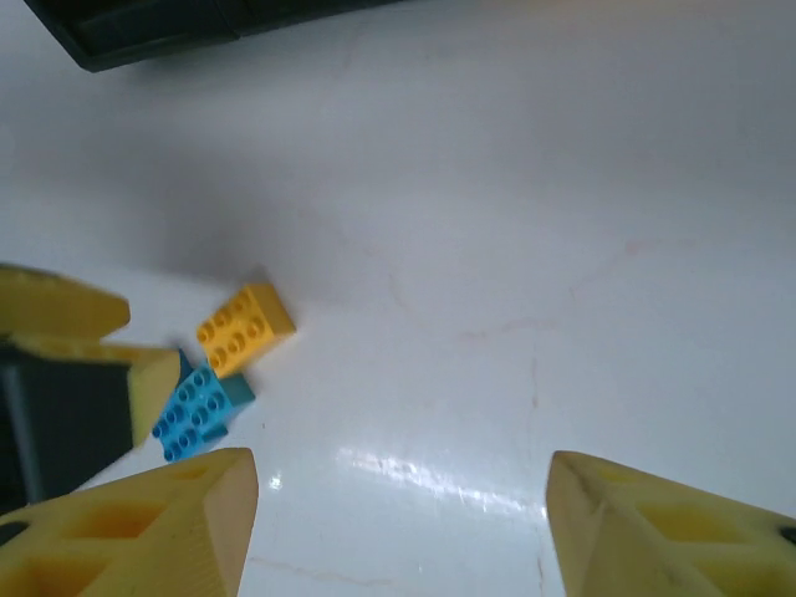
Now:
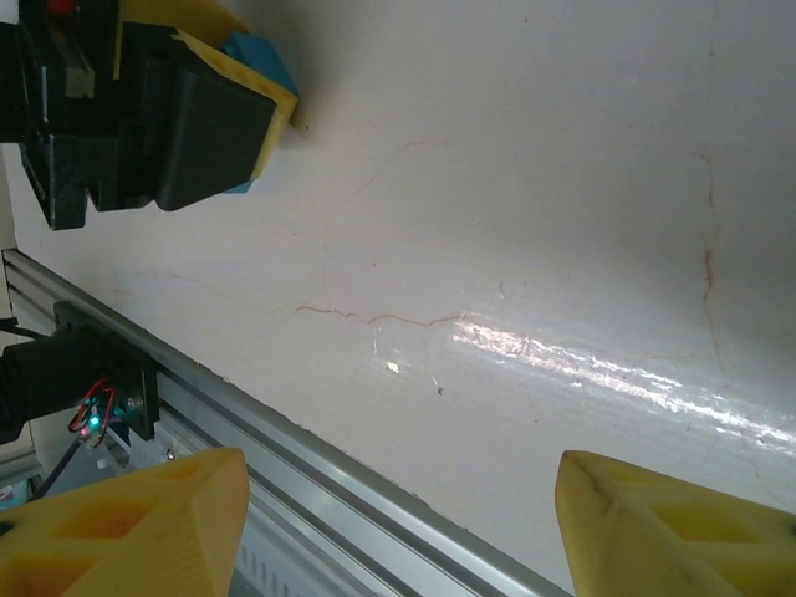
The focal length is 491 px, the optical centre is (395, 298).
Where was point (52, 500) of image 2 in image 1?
on the gripper
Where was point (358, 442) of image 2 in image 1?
out of view
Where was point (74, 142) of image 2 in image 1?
hidden
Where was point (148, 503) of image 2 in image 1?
on the gripper
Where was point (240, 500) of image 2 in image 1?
on the gripper
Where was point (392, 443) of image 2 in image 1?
out of view
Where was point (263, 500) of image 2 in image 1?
out of view
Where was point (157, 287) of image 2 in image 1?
hidden
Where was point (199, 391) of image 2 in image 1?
out of view
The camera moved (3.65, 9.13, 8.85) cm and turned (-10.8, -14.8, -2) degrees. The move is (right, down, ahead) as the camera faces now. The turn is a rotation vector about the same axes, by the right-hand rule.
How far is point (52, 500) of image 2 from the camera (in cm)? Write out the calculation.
Same point in image 1: it moves with the camera, so can't triangulate
Depth by eye ≈ 7.0 cm
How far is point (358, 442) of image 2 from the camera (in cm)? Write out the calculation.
Same point in image 1: out of view, so can't triangulate
Depth by eye ≈ 22.7 cm
